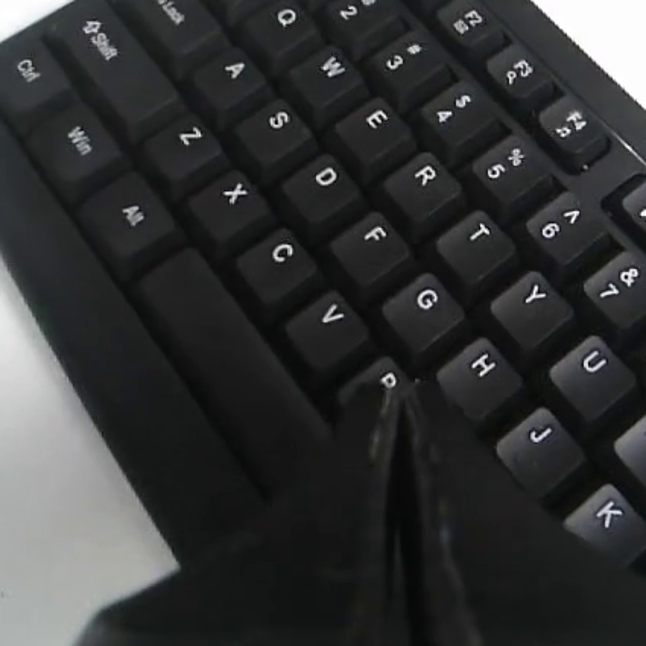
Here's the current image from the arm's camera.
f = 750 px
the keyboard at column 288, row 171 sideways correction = 2.5 cm left
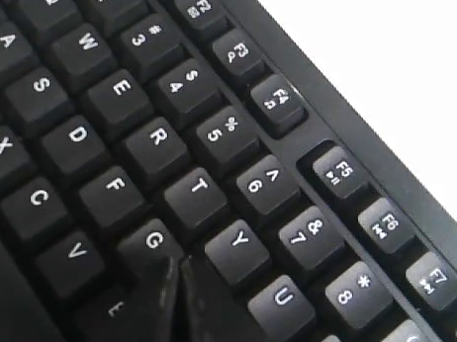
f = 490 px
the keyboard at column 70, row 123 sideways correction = 3.1 cm left
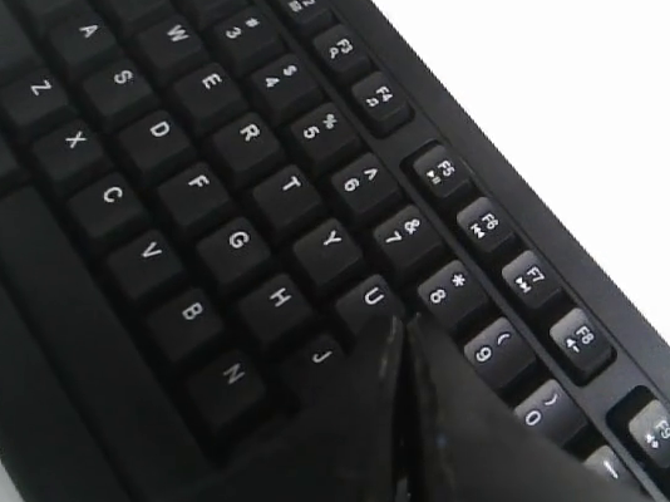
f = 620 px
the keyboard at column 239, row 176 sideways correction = 4.3 cm left
